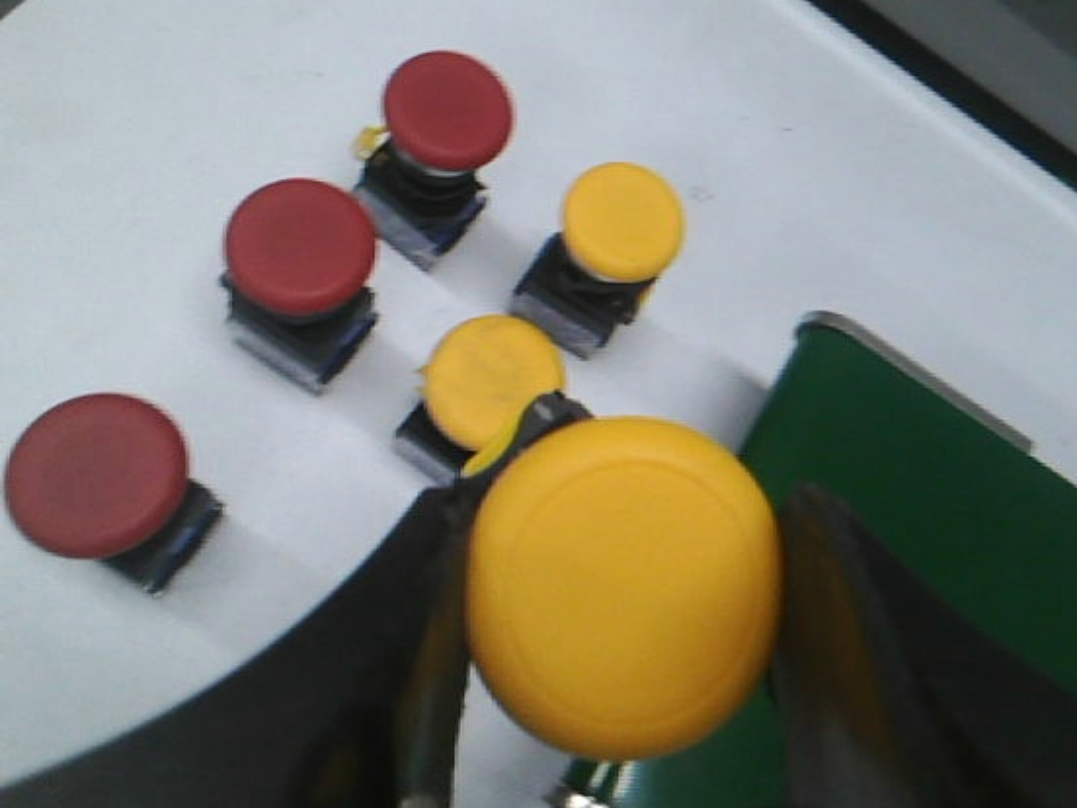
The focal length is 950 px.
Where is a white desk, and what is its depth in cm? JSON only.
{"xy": [178, 49], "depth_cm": 34.1}
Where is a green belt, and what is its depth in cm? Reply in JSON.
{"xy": [1017, 598], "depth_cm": 28.4}
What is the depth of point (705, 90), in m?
0.40
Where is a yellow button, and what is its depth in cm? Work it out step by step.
Location: (619, 584)
Opposite edges: (583, 756), (660, 420)
Span in the image = sqrt((660 - 583)^2 + (756 - 420)^2) = 345 px
True span: about 3.9 cm
Distance = focal length * true span / span in the image = 950 * 3.9 / 345 = 10.7 cm
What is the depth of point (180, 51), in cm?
34.1
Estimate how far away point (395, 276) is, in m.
0.34
